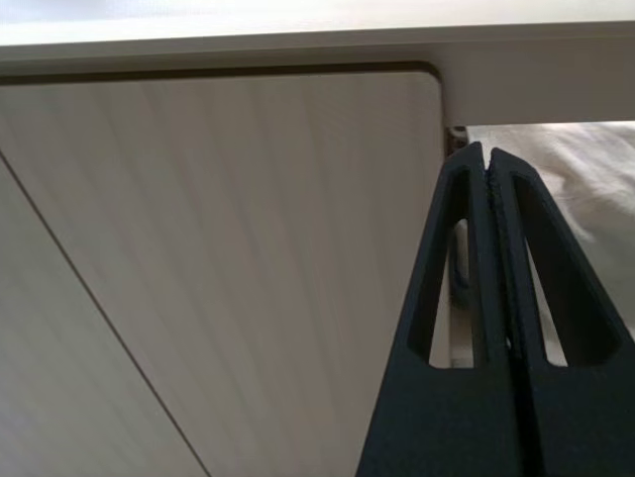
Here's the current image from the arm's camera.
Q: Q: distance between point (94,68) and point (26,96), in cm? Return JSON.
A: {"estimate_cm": 6.4}
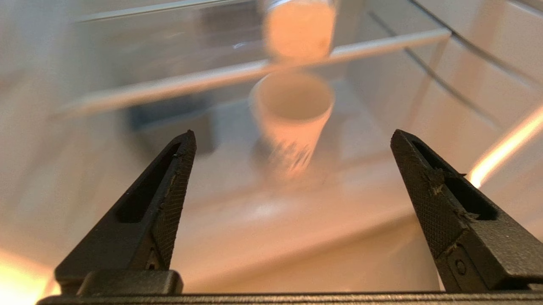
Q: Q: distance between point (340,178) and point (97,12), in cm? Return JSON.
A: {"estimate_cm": 28.0}
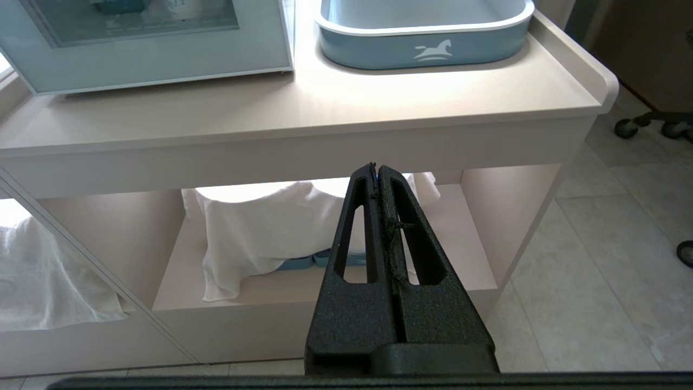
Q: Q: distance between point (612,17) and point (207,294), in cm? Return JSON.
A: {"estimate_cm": 255.9}
